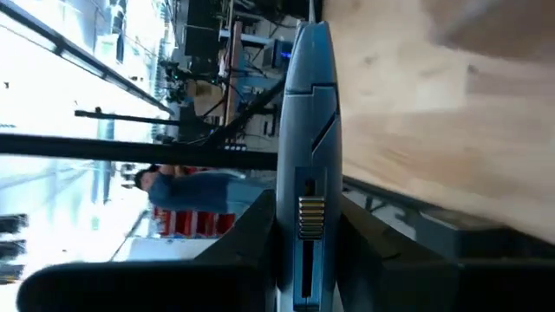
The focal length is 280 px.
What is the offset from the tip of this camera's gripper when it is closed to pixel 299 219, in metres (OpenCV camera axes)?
(-0.004, -0.001, -0.032)

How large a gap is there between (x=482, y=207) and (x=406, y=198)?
91 mm

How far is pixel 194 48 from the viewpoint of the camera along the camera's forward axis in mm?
4168

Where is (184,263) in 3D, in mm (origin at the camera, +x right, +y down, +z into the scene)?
(-12, 14, 36)

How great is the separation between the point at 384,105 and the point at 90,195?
4.560m

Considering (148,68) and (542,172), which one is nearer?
(542,172)

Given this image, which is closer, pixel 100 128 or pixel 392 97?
pixel 392 97

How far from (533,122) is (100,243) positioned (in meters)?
4.878

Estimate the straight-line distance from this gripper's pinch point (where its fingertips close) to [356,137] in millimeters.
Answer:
348

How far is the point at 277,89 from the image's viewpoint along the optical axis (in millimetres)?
593

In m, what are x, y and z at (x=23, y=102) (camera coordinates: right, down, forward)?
(-2.170, -0.456, 2.404)

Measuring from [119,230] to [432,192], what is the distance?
186.86 inches

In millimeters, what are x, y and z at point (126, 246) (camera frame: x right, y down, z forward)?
(-2182, 1325, 4078)

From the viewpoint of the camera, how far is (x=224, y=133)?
0.574 metres

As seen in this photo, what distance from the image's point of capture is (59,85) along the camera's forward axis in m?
2.726

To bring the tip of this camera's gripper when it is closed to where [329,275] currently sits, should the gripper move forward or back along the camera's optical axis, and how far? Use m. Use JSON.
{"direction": "back", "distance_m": 0.029}

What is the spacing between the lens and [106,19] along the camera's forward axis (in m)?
3.753

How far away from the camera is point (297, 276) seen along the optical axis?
0.079m

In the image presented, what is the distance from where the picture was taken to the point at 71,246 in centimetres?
360.5

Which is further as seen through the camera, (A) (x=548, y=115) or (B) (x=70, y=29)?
(B) (x=70, y=29)

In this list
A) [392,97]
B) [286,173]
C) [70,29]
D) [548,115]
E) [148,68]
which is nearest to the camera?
[286,173]

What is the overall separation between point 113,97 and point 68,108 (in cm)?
66.9

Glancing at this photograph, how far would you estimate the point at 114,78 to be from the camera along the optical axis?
11.318ft

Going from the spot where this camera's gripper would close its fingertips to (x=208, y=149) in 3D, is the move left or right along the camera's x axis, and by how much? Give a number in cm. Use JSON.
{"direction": "left", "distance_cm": 14.5}

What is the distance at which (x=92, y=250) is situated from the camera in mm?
3989

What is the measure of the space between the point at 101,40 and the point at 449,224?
4.405 meters

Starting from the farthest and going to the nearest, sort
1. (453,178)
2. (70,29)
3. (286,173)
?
(70,29) > (453,178) > (286,173)
